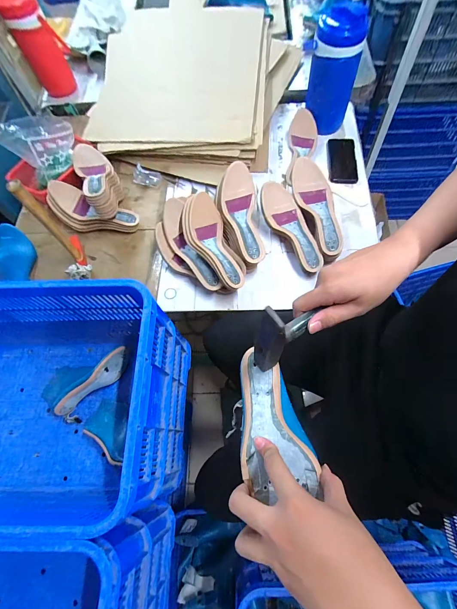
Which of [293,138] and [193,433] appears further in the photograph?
[193,433]

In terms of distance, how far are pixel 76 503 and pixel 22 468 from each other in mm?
306

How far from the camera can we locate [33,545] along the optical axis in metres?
0.36

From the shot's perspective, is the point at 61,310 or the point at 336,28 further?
the point at 336,28

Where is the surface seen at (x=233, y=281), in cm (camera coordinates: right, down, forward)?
(1.7, -4.0, 63.2)

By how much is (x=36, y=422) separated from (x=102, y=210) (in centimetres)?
60.0

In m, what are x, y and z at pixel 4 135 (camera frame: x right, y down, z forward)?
(-0.526, -0.384, 0.776)

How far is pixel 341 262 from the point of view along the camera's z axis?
33.1 cm

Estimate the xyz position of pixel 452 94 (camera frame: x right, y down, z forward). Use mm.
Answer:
(921, -826, 1189)

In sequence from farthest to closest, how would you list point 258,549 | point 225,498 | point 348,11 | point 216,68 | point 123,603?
point 216,68 > point 348,11 > point 225,498 > point 123,603 > point 258,549

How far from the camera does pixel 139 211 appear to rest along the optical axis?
871mm

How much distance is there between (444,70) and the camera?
1129mm

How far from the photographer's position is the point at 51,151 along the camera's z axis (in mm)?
816

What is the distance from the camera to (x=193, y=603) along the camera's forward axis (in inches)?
27.39

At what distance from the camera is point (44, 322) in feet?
2.35

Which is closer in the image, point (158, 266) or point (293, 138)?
point (158, 266)

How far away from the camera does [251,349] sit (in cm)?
38.8

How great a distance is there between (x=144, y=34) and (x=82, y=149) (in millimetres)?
643

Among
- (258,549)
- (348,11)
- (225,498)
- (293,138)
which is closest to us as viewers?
(258,549)

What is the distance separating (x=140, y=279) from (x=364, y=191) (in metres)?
0.66

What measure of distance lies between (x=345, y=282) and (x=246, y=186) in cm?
48.5

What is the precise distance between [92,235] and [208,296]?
391mm

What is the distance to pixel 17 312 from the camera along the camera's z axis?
680 mm
